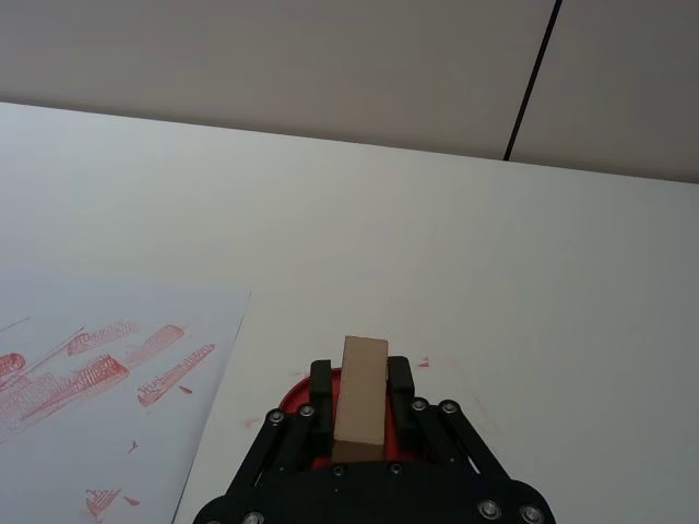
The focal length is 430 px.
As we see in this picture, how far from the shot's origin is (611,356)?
23.1 centimetres

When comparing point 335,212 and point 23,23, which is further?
point 23,23

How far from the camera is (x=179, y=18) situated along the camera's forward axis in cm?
32.6

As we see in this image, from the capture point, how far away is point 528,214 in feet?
1.03

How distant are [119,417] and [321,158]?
23.4 cm

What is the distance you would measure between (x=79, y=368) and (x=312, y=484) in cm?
16.4

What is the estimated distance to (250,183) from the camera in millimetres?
324

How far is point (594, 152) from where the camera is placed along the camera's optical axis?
13.80 inches

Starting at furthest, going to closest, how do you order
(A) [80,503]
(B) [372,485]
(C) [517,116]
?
1. (C) [517,116]
2. (A) [80,503]
3. (B) [372,485]

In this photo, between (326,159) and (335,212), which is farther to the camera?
(326,159)

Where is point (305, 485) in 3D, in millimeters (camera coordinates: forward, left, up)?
(106, 11, -55)

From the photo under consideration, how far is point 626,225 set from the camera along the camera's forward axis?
0.31 metres

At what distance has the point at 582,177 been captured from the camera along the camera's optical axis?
347 millimetres

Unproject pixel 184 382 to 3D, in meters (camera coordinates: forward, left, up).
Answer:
(0.209, 0.080, -0.059)

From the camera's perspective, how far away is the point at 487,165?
352mm

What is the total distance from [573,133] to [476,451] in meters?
0.30

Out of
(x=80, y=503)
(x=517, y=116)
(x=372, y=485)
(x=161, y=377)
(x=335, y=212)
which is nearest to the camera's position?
(x=372, y=485)

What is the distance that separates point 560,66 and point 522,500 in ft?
1.01

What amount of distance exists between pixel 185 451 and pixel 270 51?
0.945 feet

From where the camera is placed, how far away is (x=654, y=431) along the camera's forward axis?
0.657 ft

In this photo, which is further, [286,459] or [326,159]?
[326,159]

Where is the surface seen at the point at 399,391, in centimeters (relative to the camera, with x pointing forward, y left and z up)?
(15.3, -1.8, -4.6)

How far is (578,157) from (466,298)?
0.623 feet
